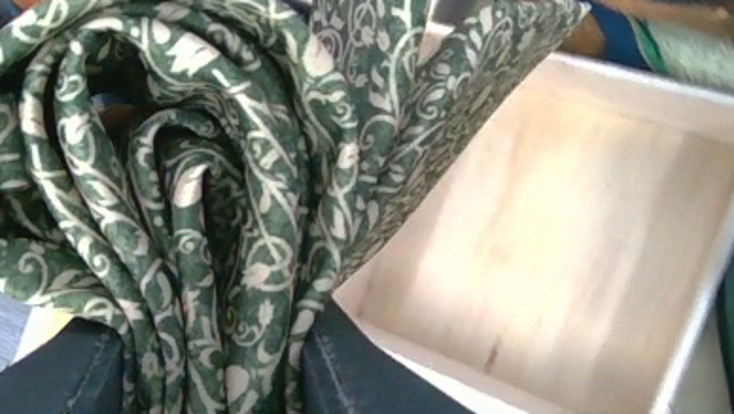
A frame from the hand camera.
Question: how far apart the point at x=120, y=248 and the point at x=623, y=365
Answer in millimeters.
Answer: Somewhere around 230 mm.

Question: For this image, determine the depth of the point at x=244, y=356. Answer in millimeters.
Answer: The point at x=244, y=356 sits about 99 mm away.

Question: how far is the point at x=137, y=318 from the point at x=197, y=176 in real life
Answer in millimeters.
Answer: ~20 mm

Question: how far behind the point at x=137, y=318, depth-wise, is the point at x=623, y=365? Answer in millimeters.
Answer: Looks like 193 mm.

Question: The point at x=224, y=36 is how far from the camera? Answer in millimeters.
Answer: About 111 mm.

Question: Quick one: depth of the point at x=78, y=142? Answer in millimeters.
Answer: Close to 103 mm.

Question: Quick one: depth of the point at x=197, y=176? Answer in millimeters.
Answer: Around 107 mm.

